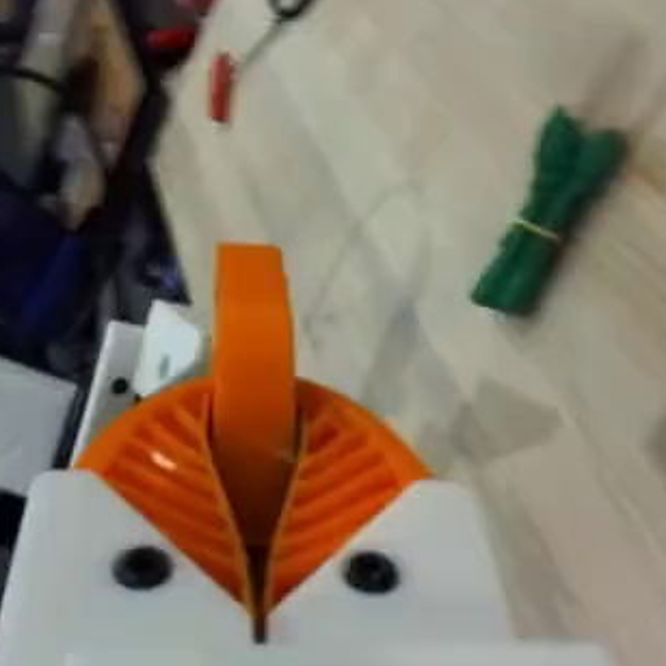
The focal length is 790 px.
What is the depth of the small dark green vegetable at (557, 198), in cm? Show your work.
Real size ≈ 9.0 cm
Edges: (508, 314), (588, 129)
Size in pixels = √((588 − 508)² + (314 − 129)²) = 202 px
Distance from the camera = focal length × real size / size in pixels = 790 × 9.0 / 202 = 35.2 cm
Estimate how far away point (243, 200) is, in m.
0.706
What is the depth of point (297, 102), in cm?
65.0
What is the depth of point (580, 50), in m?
0.394
